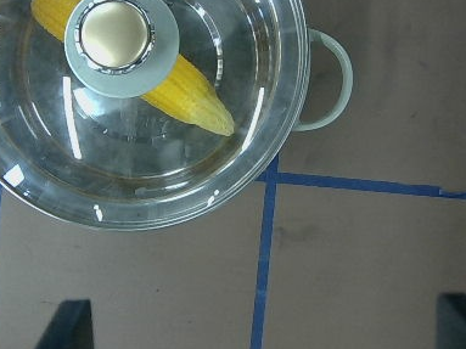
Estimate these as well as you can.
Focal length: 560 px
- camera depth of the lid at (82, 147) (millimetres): 445
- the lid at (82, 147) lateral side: left
